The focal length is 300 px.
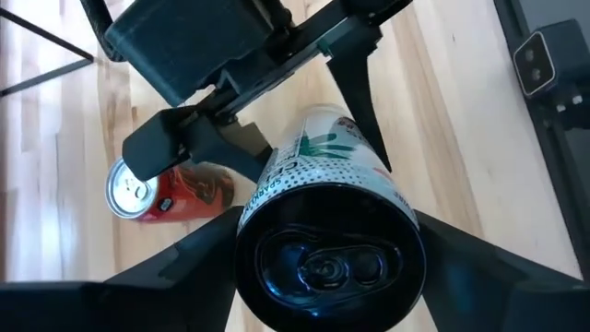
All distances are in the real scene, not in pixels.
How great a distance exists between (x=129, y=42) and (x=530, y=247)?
32.5 centimetres

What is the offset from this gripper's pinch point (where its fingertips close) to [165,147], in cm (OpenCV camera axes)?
(-8.3, -3.1, 5.4)

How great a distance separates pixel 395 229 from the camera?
0.078 meters

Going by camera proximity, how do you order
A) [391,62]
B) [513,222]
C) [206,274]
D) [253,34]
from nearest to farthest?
[206,274]
[253,34]
[513,222]
[391,62]

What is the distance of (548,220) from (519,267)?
0.853 ft

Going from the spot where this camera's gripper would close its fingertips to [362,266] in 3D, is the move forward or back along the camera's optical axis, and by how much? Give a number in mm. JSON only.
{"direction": "back", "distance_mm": 30}

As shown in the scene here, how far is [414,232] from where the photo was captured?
0.078 metres

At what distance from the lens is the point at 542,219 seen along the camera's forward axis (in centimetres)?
25.8

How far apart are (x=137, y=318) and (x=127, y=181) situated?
0.230m

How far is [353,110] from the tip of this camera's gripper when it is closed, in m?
0.073

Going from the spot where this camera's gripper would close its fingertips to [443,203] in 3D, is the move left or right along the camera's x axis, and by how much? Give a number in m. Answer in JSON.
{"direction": "right", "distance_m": 0.129}

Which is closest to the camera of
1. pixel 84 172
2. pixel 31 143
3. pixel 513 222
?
pixel 513 222

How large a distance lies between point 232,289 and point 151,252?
334 millimetres

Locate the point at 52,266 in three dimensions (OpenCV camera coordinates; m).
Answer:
(-0.347, 0.138, 0.417)

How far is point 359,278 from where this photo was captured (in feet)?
0.263

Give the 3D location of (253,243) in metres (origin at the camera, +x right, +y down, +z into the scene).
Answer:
(-0.012, 0.020, 0.081)

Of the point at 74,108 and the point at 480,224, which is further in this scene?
the point at 74,108

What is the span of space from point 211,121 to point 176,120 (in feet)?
0.071

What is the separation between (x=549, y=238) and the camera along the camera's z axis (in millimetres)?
255

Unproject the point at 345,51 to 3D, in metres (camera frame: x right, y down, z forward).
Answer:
(0.022, -0.055, 0.140)

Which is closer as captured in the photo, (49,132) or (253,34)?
(253,34)

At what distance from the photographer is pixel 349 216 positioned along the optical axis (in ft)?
0.252

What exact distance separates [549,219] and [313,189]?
0.935ft

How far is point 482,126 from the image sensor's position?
28.2cm

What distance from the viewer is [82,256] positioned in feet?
1.325

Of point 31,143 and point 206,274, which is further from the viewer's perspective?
point 31,143

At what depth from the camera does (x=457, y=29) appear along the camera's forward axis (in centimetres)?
30.0
